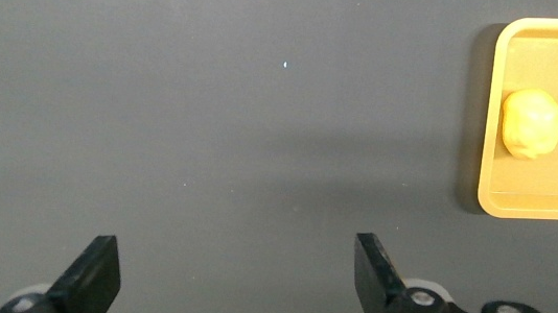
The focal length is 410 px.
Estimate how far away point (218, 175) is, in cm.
57.1
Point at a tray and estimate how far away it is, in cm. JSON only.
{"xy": [542, 202], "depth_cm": 55.3}
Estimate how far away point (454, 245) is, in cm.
58.1
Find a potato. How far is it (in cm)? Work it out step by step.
Location: (531, 122)
Edge pixels: (532, 88), (532, 159)
Span in the image = 159 − 88 = 71 px
Real span ≈ 8.9 cm
Distance from the camera = focal length × real span ÷ span in the image = 410 × 8.9 ÷ 71 = 51.4 cm
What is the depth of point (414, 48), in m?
0.53
